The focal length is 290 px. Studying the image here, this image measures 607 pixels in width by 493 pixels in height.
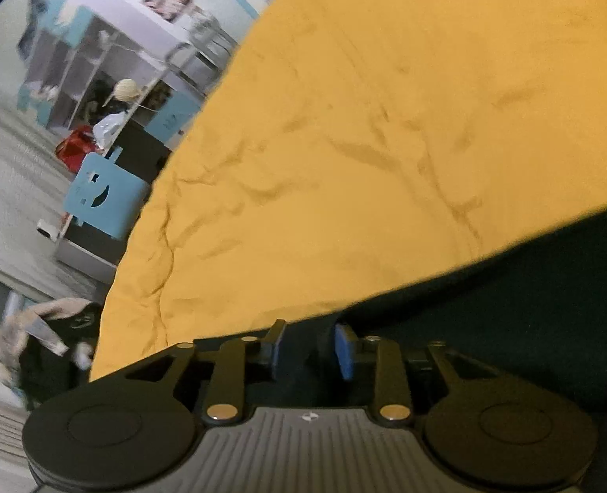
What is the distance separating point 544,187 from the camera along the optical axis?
0.471ft

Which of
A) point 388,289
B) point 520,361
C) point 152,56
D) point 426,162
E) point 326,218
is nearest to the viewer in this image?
point 520,361

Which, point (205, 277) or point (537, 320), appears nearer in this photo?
point (537, 320)

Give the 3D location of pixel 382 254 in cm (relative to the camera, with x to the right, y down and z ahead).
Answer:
(5.6, 0.6, 20.3)

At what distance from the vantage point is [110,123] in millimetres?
1548

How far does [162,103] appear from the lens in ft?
4.830

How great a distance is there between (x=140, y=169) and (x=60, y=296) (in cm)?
108.6

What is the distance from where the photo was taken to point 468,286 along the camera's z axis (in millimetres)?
140

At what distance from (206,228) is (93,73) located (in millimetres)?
2049

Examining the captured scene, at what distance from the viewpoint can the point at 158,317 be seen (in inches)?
13.01

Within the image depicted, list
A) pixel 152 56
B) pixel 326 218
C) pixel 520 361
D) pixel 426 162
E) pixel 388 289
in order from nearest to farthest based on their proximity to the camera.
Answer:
pixel 520 361
pixel 388 289
pixel 426 162
pixel 326 218
pixel 152 56

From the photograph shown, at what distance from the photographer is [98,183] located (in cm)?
129.9

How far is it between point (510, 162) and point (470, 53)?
168 mm

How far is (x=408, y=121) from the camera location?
0.809 ft

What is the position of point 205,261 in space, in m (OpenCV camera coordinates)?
(-0.113, 0.017, 0.326)

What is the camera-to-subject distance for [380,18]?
0.402m

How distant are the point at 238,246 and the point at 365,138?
168mm

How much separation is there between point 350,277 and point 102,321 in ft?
1.345

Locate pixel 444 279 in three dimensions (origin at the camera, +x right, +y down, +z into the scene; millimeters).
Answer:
(74, 17, 142)

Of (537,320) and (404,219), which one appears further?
(404,219)

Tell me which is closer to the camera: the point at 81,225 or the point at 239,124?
the point at 239,124

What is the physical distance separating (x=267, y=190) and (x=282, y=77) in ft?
0.925

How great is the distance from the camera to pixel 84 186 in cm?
124.0
